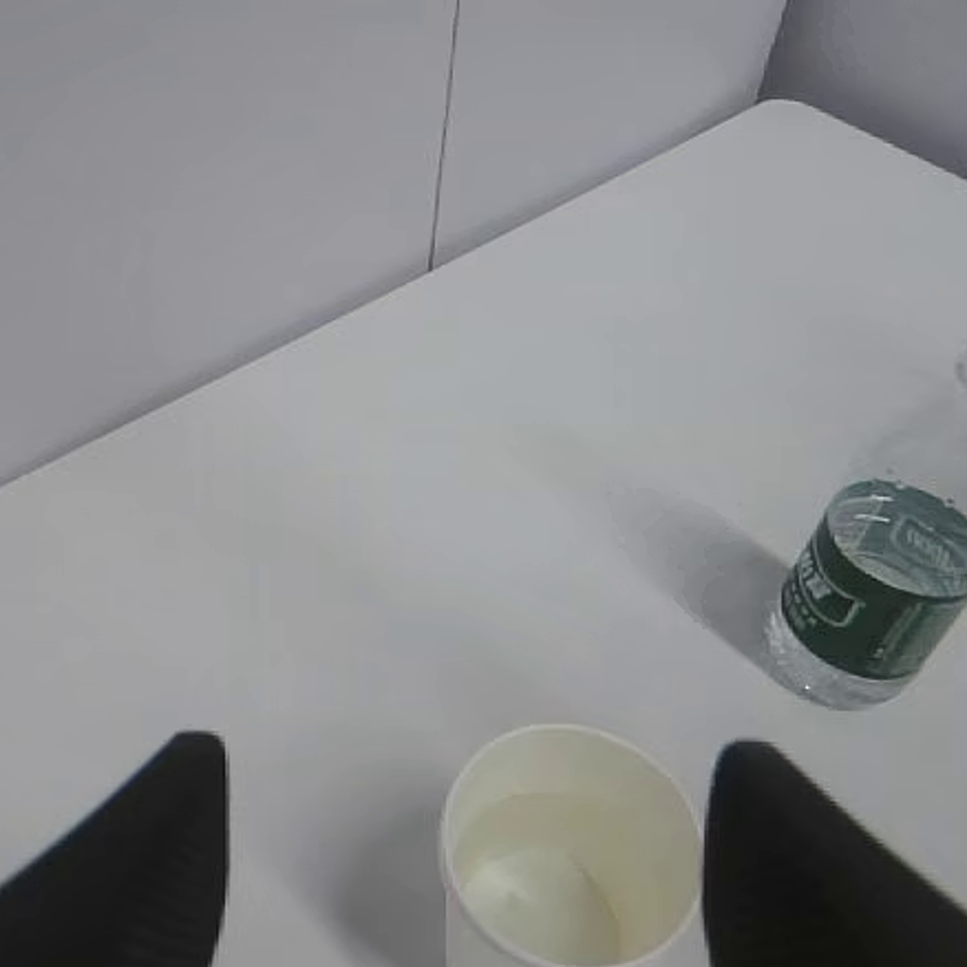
Side offset from my fingertips to the cup at pixel (570, 906)? Roughly is fine. Answer: Right 3 cm
I need the approach-axis distance from the fingertips to the cup at pixel (570, 906). Roughly is fine. Answer: 19 cm
How far back from the lens is the bottle at pixel (901, 555)? Roughly is fine. Answer: 40 cm
